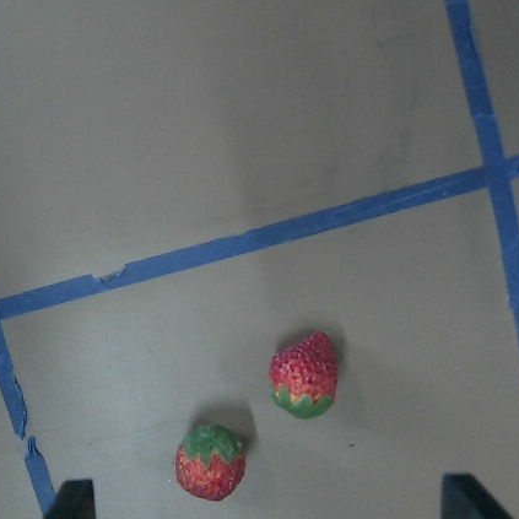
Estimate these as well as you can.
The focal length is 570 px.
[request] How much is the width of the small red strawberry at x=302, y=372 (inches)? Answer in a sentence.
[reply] The real-world width of the small red strawberry at x=302, y=372 is close to 1.1 in.
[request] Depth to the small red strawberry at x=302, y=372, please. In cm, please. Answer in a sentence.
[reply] From where the picture was taken, the small red strawberry at x=302, y=372 is about 24.2 cm away.
